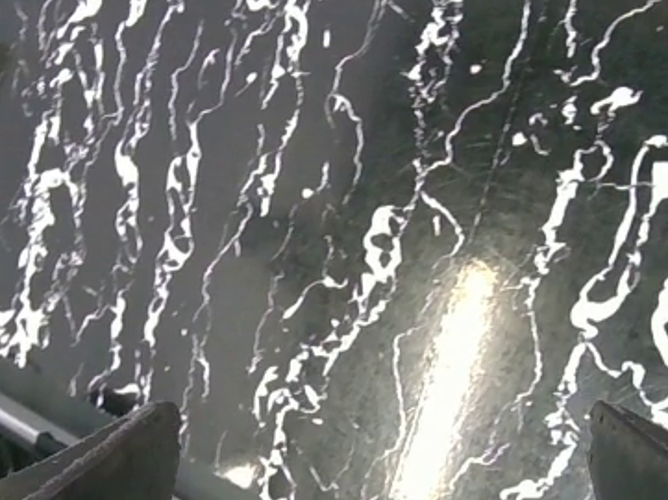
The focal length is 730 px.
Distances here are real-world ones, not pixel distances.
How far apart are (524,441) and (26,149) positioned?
45.1 cm

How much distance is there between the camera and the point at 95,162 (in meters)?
0.561

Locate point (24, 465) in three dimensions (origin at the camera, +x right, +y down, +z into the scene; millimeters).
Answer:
(-241, 169, 568)

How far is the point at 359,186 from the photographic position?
0.442 metres

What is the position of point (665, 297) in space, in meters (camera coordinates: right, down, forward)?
(0.164, 0.023, 0.347)

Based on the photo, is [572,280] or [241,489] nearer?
[572,280]

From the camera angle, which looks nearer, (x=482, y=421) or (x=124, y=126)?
(x=482, y=421)

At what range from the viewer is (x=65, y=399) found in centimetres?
56.3

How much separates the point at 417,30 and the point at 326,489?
27.9cm

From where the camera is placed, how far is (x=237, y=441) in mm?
474

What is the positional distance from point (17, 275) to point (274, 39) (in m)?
0.289

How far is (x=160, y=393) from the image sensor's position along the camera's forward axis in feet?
1.678

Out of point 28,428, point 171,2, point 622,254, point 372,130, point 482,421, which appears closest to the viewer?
point 622,254

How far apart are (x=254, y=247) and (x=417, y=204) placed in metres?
0.118

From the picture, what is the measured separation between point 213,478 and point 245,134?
23.1cm

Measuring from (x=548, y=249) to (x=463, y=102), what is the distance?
97mm

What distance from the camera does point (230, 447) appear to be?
477 mm

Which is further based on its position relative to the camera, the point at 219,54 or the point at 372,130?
the point at 219,54

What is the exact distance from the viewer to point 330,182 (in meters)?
0.454

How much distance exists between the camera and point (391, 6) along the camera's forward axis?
0.442 metres

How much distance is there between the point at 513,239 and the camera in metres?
0.390

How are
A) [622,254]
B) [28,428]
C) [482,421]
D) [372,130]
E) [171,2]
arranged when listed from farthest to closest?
[28,428], [171,2], [372,130], [482,421], [622,254]

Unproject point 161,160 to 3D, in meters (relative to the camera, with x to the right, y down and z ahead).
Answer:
(-0.120, -0.062, 0.527)
